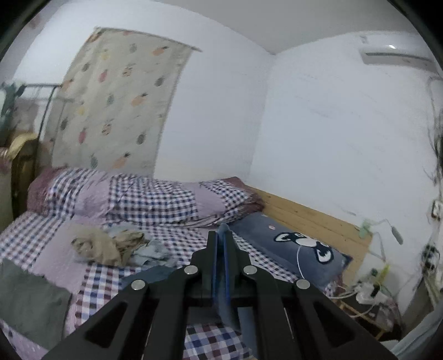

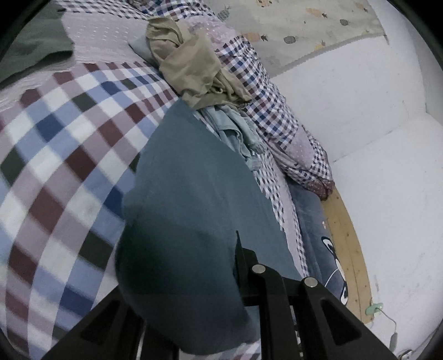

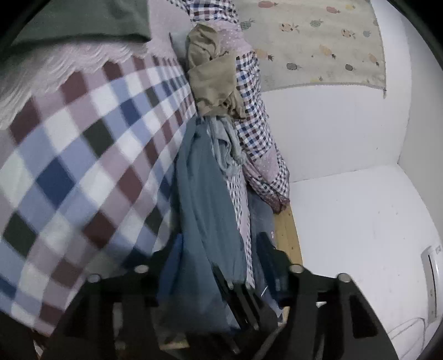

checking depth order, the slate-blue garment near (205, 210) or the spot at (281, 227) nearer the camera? The slate-blue garment near (205, 210)
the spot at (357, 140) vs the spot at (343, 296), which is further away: The spot at (357, 140)
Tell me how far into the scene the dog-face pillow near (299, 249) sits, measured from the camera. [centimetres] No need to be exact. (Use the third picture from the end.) 91 cm
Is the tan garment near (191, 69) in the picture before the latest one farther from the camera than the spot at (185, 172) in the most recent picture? Yep
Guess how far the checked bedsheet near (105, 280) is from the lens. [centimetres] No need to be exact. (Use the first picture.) 47 cm
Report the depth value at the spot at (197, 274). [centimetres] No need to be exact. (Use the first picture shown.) 7 cm
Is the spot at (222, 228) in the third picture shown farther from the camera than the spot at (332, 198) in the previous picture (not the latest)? Nope
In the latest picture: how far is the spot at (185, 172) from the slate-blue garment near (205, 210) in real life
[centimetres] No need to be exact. 7 cm
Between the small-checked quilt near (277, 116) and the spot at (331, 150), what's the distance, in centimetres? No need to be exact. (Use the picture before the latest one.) 98 cm
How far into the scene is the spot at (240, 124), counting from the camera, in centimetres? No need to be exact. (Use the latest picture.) 90 cm
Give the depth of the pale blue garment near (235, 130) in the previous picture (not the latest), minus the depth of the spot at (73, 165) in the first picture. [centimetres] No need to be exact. -71 cm
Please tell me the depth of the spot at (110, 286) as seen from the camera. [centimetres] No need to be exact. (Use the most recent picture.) 6 cm
